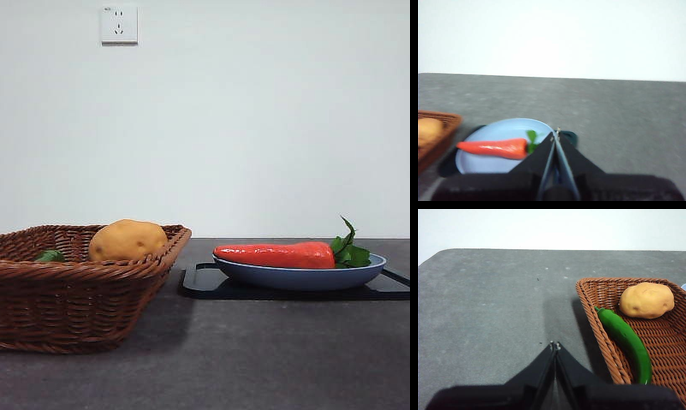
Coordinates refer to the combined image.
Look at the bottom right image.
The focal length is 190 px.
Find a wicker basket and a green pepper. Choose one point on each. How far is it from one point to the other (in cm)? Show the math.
Wicker basket: at (606, 347), depth ≈ 21.1 cm
Green pepper: at (625, 340), depth ≈ 26.5 cm
Offset in the image plane ≈ 4.1 cm
Depth offset = 26.5 − 21.1 = 5.4 cm
Distance = √(offset in the image plane² + depth offset²) = √(4.1² + 5.4²) = 6.8 cm
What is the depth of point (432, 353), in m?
0.271
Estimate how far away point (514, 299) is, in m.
0.408
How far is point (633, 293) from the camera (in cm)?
32.4
